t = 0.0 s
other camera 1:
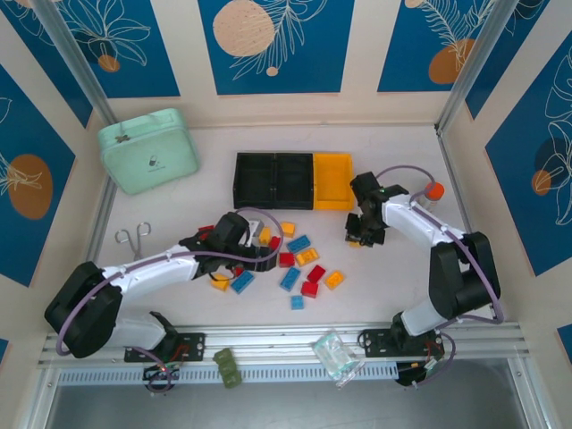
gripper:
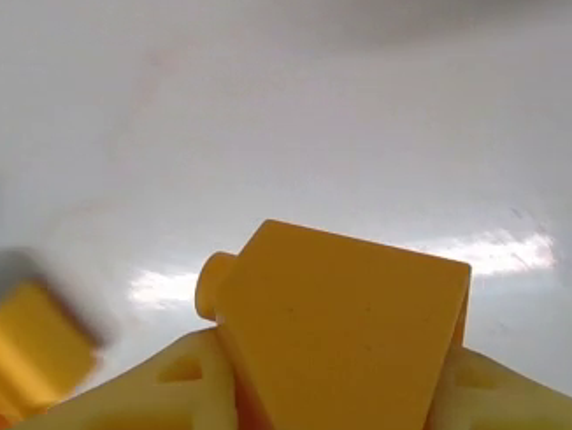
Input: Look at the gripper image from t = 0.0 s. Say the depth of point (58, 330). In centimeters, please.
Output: 19.8 centimeters.
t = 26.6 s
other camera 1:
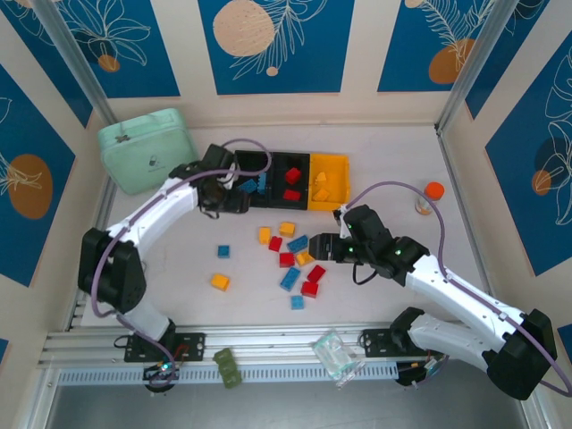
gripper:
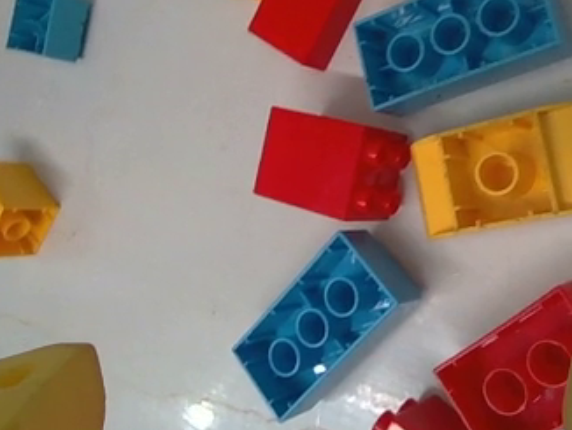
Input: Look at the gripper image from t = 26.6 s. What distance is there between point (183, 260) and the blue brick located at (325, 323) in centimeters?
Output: 9.1 centimeters.
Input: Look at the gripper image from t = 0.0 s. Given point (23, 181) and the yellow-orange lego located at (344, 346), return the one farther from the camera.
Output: Point (23, 181).
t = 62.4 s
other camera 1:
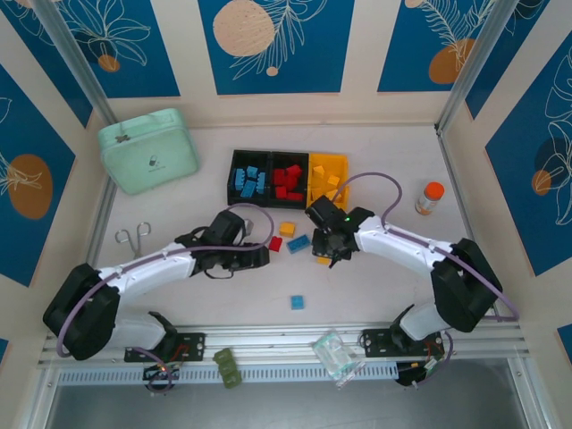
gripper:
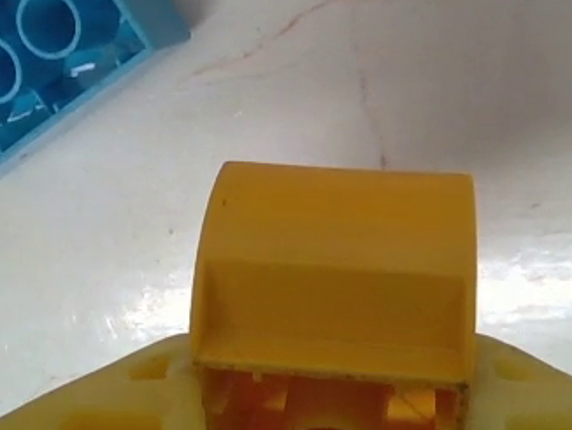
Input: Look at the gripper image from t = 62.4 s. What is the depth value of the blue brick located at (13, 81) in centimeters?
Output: 13.6 centimeters.
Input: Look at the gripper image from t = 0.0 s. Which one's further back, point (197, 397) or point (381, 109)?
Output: Point (381, 109).
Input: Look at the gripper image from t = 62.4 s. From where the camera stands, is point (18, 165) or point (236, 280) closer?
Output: Point (236, 280).
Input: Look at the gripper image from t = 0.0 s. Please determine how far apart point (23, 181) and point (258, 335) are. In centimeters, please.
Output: 12.6 centimeters.
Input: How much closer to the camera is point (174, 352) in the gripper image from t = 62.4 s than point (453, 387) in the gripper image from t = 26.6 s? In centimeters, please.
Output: 11.9 centimeters.
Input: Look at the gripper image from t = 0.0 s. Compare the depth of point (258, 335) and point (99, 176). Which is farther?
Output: Point (99, 176).
